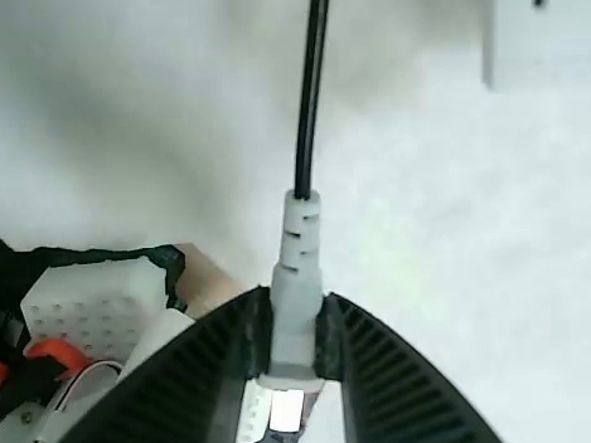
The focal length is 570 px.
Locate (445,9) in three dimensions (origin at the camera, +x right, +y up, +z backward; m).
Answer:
(0.030, 0.042, -0.114)

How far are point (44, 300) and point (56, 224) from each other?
2.8cm

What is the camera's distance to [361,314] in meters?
0.123

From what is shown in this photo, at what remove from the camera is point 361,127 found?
13.6 centimetres

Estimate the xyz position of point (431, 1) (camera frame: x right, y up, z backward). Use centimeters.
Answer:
(2.7, 4.3, -11.4)

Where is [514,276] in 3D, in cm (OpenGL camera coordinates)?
(5.9, -1.5, -15.4)

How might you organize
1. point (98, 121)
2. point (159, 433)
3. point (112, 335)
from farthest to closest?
point (112, 335) → point (98, 121) → point (159, 433)

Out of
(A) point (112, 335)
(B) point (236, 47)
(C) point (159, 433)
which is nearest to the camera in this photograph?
(C) point (159, 433)

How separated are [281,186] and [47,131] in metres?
0.068

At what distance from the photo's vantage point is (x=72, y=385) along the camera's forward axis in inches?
8.00

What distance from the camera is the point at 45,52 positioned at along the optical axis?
145mm

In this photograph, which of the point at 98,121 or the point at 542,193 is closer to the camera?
the point at 542,193

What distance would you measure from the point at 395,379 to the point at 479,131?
0.061 meters

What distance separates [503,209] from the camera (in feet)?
0.465

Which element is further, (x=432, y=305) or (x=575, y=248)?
(x=432, y=305)

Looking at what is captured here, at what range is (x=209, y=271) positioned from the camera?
188 mm

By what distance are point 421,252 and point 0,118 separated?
12.4 cm

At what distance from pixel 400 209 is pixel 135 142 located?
0.074 metres

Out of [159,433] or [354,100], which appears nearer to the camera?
[159,433]

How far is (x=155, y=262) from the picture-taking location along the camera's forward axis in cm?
18.7

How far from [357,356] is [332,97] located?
0.197ft

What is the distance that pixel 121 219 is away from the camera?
0.179 meters

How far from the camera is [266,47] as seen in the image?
12.9 cm
